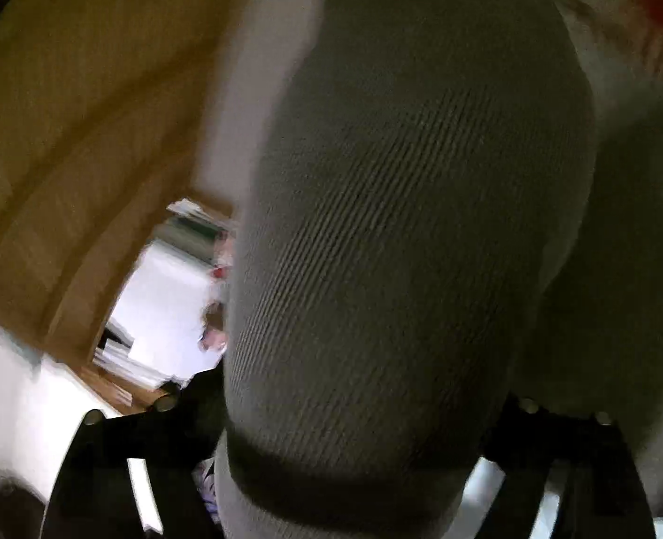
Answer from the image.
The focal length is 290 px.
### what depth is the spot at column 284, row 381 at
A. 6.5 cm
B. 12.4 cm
A. 6.5 cm

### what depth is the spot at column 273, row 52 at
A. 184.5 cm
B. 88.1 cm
B. 88.1 cm

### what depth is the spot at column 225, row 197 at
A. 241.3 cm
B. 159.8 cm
B. 159.8 cm

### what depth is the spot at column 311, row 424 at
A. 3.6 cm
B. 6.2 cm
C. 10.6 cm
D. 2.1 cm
B. 6.2 cm

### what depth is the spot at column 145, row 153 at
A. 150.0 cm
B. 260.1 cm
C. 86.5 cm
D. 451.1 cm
C. 86.5 cm

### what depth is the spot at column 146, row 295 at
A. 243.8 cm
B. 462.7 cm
A. 243.8 cm

